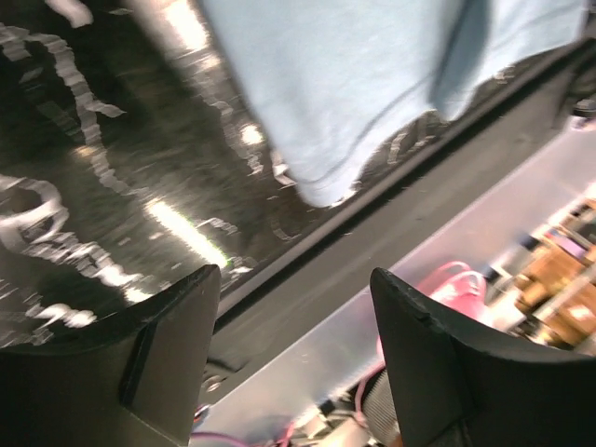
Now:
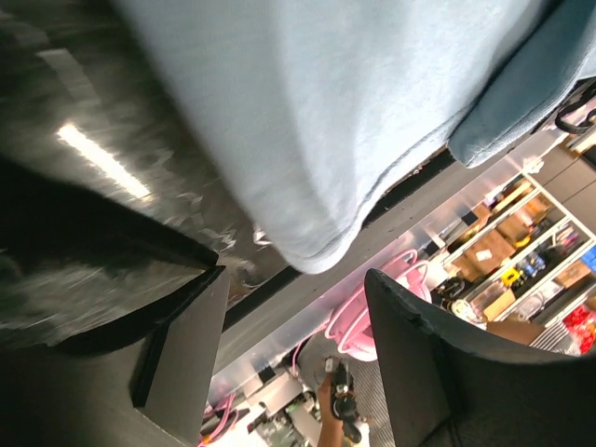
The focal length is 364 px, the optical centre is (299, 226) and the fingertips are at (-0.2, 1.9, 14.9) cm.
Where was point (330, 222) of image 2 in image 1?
[327, 149]
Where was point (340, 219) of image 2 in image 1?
[335, 148]
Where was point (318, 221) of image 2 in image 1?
[316, 146]
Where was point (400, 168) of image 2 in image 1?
[388, 120]
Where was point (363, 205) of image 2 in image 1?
[357, 145]
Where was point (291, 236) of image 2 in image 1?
[298, 159]
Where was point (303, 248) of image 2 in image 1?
[308, 171]
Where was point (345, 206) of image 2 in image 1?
[337, 135]
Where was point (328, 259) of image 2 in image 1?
[331, 187]
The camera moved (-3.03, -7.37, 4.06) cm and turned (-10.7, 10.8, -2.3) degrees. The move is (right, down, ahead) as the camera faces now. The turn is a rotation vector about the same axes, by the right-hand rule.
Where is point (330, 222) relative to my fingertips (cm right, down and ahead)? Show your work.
In image 1: (327, 149)
Lens distortion: small
With the camera's turn undone = (327, 149) rotated by (10.7, -10.8, 2.3) degrees = (262, 74)
Shift in y = 74 - 222 = -148 px
Pixels from centre = 74 - 226 = -152 px
Depth = (focal length × move down - pixels from centre × move ahead) / shift = (364 × (-7.37) - (-152) × 4.06) / (-148) = (-2682.68 - (-617.12)) / (-148) = -2065.56 / (-148) = 14.0 cm
Right of the camera = (x - centre x) × depth / focal length = (330 - 299) × 14.0 / 364 = 1.2 cm
Down from the camera = (y - centre y) × depth / focal length = (222 - 226) × 14.0 / 364 = -0.2 cm
From the fingertips = (right, down, depth) - fingertips = (1.2, -0.2, 14.0) - (-0.2, 1.9, 14.9) = (1.4, -2.1, -0.9) cm
If I closed now, would that point be between the fingertips? no
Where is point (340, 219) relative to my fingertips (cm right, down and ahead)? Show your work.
In image 1: (335, 148)
Lens distortion: small
With the camera's turn undone = (335, 148) rotated by (10.7, -10.8, 2.3) degrees = (271, 73)
Shift in y = 73 - 219 = -146 px
Pixels from centre = 73 - 226 = -153 px
Depth = (focal length × move down - pixels from centre × move ahead) / shift = (364 × (-7.37) - (-153) × 4.06) / (-146) = (-2682.68 - (-621.18)) / (-146) = -2061.5 / (-146) = 14.1 cm
Right of the camera = (x - centre x) × depth / focal length = (340 - 299) × 14.1 / 364 = 1.6 cm
Down from the camera = (y - centre y) × depth / focal length = (219 - 226) × 14.1 / 364 = -0.3 cm
From the fingertips = (right, down, depth) - fingertips = (1.6, -0.3, 14.1) - (-0.2, 1.9, 14.9) = (1.8, -2.2, -0.8) cm
If I closed now, would that point be between the fingertips? no
